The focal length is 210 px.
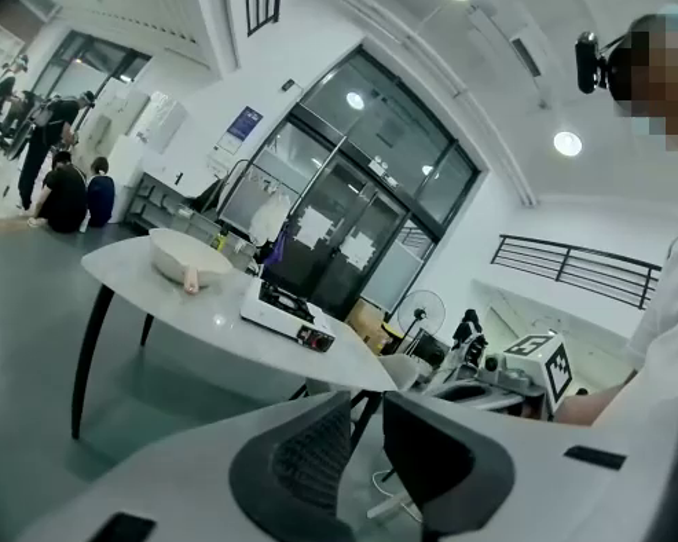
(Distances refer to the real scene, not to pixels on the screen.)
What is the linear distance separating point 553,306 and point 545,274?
67.6 centimetres

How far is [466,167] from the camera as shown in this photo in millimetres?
3832

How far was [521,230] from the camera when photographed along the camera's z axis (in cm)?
352.2

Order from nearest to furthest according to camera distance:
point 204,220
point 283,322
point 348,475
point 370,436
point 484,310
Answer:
point 283,322, point 348,475, point 370,436, point 204,220, point 484,310

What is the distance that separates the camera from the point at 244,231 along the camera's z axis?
9.860 ft

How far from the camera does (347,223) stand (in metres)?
3.413

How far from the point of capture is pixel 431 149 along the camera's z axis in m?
3.573

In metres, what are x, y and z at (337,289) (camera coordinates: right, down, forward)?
(-0.028, 0.318, 3.579)

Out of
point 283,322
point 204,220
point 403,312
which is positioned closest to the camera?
point 283,322

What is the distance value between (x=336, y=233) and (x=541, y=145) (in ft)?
13.500

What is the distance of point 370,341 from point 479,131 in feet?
14.657

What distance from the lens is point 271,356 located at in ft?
1.754

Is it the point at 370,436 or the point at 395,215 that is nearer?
the point at 370,436

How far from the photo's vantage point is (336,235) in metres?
3.405

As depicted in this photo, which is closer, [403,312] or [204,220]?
[204,220]

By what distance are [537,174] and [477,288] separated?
2.839 m

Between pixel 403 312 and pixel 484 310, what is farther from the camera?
pixel 484 310

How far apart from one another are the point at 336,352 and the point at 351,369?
0.100 m

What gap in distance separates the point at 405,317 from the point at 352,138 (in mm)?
3069

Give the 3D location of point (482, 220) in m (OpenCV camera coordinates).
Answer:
(2.940, -1.125, 3.701)

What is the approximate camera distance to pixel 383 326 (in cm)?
355.2

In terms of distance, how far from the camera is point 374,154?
10.990 feet

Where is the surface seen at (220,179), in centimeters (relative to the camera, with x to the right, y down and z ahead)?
(-154.7, -119.7, 250.2)
